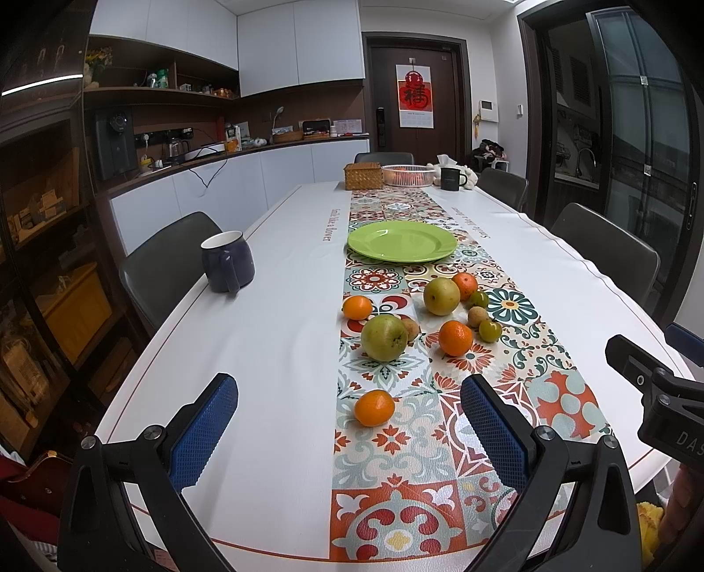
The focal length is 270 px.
nearer item, the black mug at [228, 265] vs the wicker box at [360, 175]: The black mug
the green apple at [385, 334] span across: 5 cm
camera-nearest of the green apple at [385, 334] and the patterned table runner at [416, 487]: The patterned table runner
